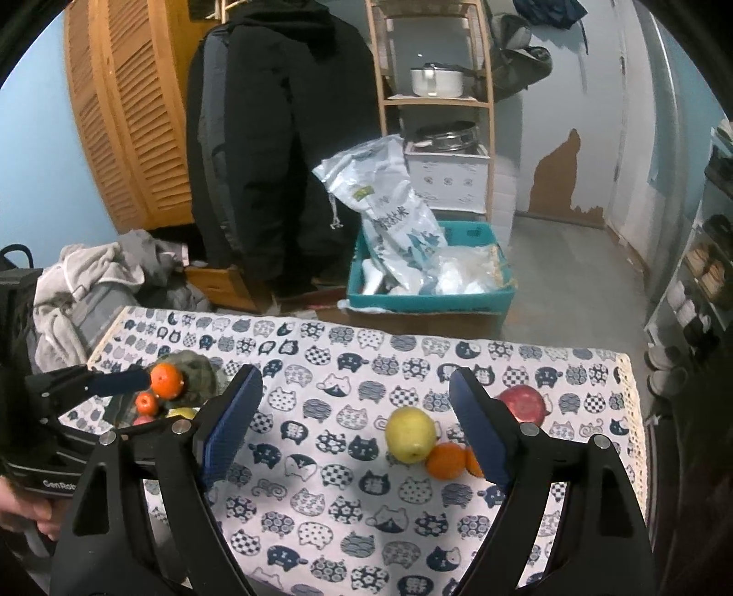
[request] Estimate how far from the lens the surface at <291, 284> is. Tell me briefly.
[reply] About 99.7 centimeters from the camera.
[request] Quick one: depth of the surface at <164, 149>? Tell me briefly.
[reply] 64.7 centimeters or so.
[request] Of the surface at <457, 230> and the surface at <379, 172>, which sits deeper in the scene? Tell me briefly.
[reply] The surface at <457, 230>, I'd say.
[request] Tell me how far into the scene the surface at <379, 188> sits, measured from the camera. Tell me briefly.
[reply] I'd say 58.8 centimeters.
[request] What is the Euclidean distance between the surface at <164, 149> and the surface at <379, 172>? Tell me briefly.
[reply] It comes to 67.6 centimeters.
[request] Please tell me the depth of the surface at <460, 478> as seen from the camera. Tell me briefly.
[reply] That's 28.4 centimeters.
